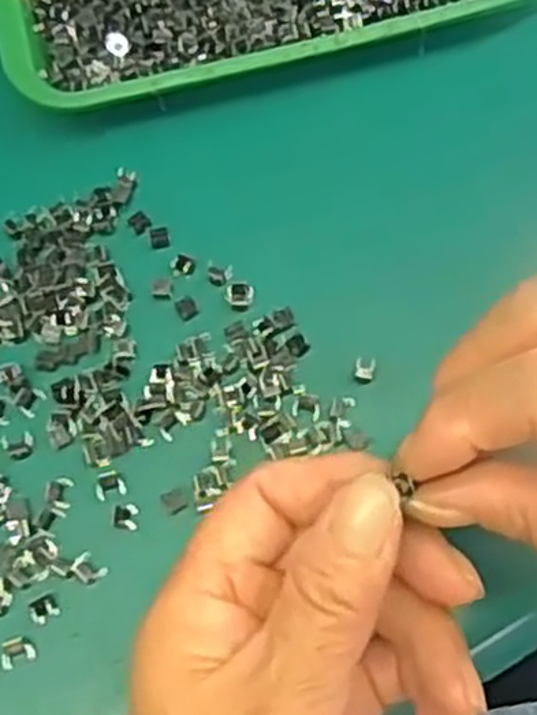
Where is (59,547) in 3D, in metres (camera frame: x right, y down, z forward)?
(-0.062, 0.056, 0.296)

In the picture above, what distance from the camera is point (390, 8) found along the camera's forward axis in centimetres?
33.5

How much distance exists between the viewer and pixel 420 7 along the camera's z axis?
33.6cm

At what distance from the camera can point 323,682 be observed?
21.5 centimetres

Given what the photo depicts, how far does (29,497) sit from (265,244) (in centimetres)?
11.0

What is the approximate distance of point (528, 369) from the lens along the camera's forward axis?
0.200 metres

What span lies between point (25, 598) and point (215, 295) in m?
0.109

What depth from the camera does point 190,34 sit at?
0.335 metres

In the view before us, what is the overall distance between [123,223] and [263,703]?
175 millimetres

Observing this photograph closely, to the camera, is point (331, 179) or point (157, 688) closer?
point (157, 688)

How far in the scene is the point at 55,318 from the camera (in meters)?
0.318

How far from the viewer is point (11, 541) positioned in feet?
0.967

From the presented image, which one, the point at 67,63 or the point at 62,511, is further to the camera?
the point at 67,63

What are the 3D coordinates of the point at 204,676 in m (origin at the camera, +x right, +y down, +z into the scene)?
(-0.014, 0.070, 0.219)

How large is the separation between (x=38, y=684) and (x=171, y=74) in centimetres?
19.7

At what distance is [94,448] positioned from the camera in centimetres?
30.4

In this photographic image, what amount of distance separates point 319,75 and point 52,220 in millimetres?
105

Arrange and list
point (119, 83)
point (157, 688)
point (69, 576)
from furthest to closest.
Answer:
point (119, 83)
point (69, 576)
point (157, 688)

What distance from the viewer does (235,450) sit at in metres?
0.301

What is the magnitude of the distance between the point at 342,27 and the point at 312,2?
0.014m

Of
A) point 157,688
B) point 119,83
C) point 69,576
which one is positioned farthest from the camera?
point 119,83

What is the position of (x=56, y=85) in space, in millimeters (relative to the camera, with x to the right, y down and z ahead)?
(-74, -96, 334)
